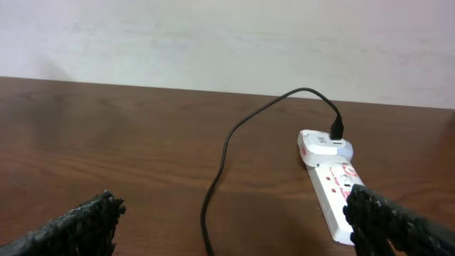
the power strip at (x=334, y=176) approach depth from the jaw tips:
0.19m
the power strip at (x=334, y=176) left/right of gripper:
right
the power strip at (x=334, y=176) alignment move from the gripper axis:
0.15m to the right and 0.12m down
